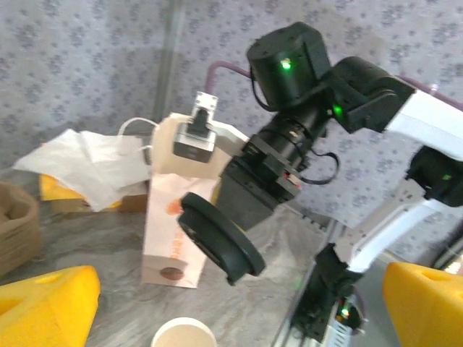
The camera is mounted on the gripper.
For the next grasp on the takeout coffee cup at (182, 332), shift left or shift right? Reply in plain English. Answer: Measured against the claw, the takeout coffee cup at (182, 332) lies left.
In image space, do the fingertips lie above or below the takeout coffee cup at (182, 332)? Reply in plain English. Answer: The fingertips appear above the takeout coffee cup at (182, 332) in the photo.
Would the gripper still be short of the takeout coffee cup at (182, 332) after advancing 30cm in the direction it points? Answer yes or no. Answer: No.
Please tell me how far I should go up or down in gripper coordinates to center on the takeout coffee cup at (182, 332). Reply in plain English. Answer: The TCP, moving up or down in the gripper's frame to center on the takeout coffee cup at (182, 332), needs to go 31.3cm down.
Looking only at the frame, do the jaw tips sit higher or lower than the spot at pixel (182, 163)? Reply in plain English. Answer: In the frame, the jaw tips appear lower than the spot at pixel (182, 163).
